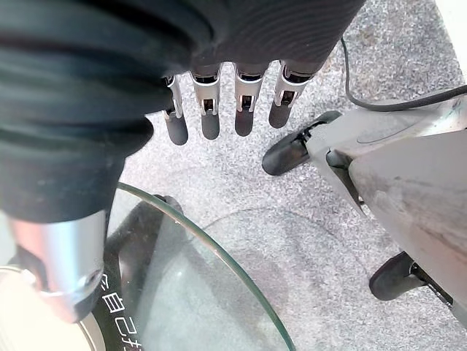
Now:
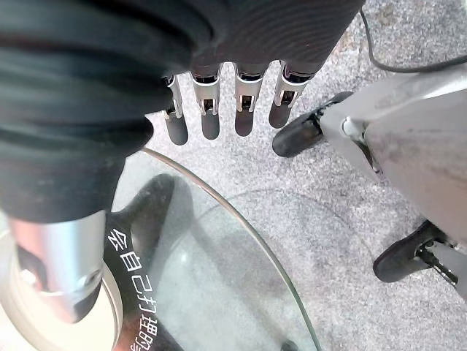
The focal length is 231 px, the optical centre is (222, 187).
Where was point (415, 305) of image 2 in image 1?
[414, 322]
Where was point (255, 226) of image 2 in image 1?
[249, 246]
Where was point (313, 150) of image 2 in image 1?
[302, 168]
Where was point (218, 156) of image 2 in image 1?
[209, 176]
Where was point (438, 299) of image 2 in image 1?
[436, 315]
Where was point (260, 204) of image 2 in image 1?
[252, 223]
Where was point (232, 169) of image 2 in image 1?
[223, 188]
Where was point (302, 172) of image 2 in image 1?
[293, 190]
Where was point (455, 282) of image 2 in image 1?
[452, 301]
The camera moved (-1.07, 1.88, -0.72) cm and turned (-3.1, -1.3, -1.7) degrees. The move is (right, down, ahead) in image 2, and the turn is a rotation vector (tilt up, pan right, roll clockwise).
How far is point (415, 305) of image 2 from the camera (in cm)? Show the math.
Match in image 1: (414, 322)
Lens distortion: small
Without the rotation = (414, 322) rotated by (3.1, 1.3, 1.7) degrees = (413, 314)
Disparity in y = 314 - 305 = 9 px, too small to triangulate
Depth by eye ~ 58.2 cm
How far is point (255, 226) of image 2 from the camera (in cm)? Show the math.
Match in image 1: (249, 246)
Lens distortion: small
Without the rotation = (249, 246) rotated by (3.1, 1.3, 1.7) degrees = (252, 234)
Disparity in y = 234 - 226 = 8 px, too small to triangulate
Depth by eye ~ 64.5 cm
